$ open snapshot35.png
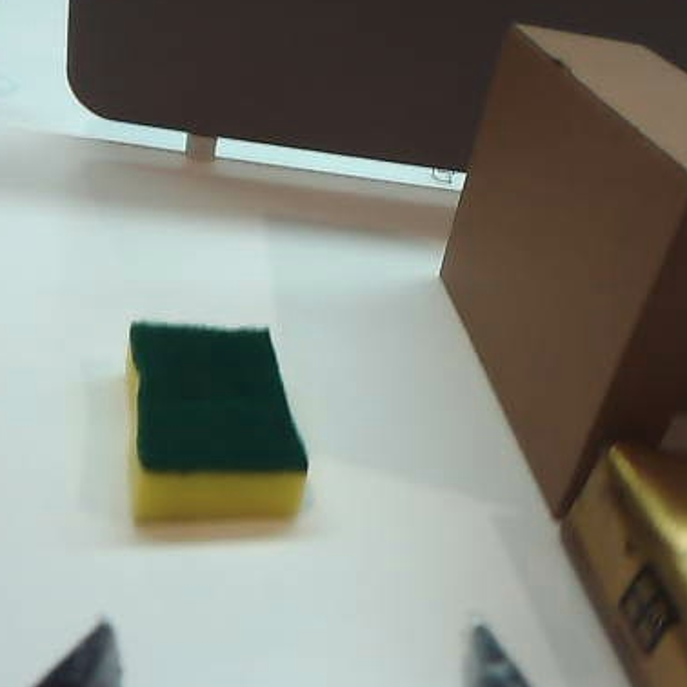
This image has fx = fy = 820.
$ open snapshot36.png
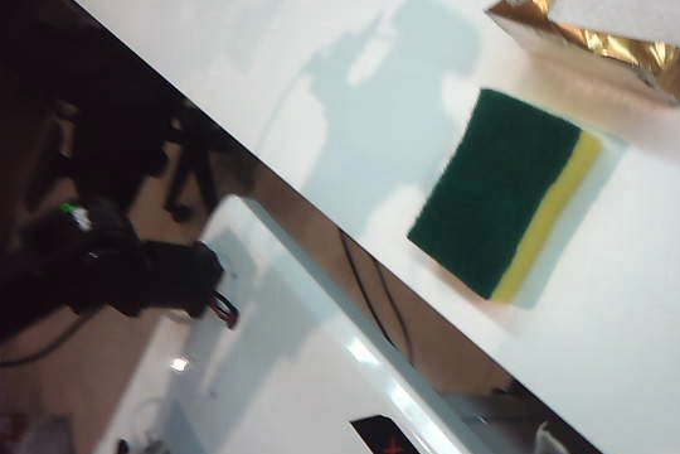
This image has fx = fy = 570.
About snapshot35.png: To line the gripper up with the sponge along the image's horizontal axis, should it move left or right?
left
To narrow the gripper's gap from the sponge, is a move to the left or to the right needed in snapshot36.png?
right
